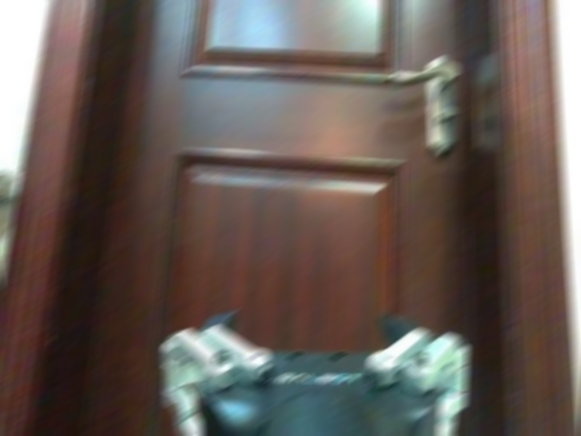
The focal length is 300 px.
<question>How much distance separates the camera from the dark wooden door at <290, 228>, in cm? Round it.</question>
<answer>56cm</answer>
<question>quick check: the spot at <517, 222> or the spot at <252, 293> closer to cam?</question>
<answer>the spot at <517, 222></answer>
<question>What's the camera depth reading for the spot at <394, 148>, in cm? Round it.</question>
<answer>57cm</answer>
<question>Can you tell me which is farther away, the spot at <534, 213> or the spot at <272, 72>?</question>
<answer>the spot at <272, 72></answer>
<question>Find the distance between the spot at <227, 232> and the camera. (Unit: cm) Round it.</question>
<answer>57cm</answer>
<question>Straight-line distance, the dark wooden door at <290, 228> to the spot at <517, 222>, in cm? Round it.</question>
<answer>37cm</answer>
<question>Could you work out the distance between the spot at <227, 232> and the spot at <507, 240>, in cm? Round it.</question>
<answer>47cm</answer>
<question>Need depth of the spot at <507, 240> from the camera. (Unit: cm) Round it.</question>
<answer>45cm</answer>
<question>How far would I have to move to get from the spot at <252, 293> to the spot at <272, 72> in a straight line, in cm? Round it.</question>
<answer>34cm</answer>
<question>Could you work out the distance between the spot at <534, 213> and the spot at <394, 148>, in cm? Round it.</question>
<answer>23cm</answer>
